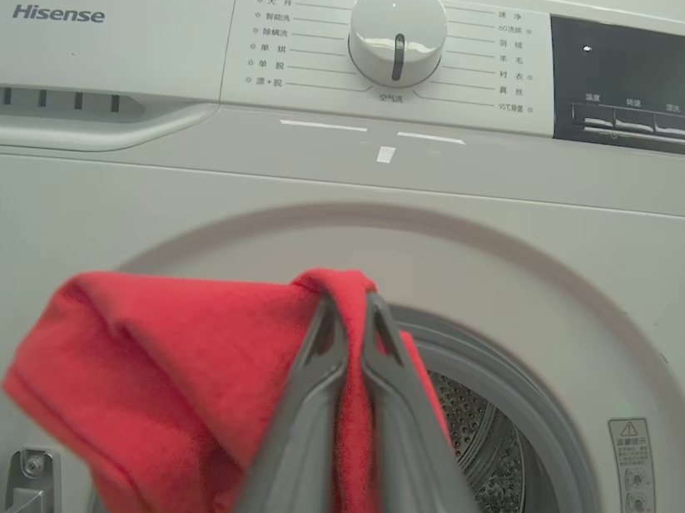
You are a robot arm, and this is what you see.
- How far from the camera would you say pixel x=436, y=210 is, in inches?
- Approx. 9 in.
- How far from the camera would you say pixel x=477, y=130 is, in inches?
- Approx. 9 in.
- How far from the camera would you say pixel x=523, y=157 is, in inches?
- Approx. 9 in.
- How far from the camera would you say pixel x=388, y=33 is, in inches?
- Approx. 8 in.
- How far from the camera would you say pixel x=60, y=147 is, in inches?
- Approx. 9 in.
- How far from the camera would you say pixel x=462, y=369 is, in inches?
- Approx. 9 in.
